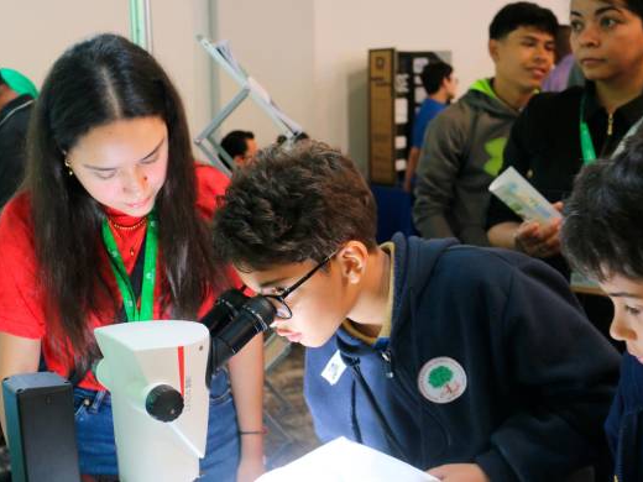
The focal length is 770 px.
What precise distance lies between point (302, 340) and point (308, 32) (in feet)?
14.1

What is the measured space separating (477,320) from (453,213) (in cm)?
155

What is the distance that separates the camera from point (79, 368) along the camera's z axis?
125 cm

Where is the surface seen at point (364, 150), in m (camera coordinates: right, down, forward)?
(0.31, -0.66, 5.65)

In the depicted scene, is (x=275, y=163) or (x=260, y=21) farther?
(x=260, y=21)

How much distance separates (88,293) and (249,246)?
1.17ft

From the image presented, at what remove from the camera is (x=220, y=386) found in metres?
1.35

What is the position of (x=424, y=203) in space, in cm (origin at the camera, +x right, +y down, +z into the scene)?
(35, -13, 267)

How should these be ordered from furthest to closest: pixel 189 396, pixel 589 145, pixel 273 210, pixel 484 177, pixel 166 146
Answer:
1. pixel 484 177
2. pixel 589 145
3. pixel 166 146
4. pixel 273 210
5. pixel 189 396

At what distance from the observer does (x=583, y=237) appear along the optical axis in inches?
33.9

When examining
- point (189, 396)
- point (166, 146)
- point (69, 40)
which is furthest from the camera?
point (69, 40)

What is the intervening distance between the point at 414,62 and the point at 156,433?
491cm

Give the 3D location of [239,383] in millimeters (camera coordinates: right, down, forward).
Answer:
(-152, 264, 1428)

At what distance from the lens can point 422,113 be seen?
16.0 feet

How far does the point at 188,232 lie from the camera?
4.37ft

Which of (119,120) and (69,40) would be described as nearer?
(119,120)

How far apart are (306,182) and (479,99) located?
1763 millimetres

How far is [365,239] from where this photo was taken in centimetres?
120

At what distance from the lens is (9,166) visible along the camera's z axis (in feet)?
8.59

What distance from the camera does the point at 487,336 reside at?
1.17 meters

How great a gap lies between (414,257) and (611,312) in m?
0.83

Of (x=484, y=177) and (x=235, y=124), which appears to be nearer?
(x=484, y=177)

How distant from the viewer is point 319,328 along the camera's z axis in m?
1.14
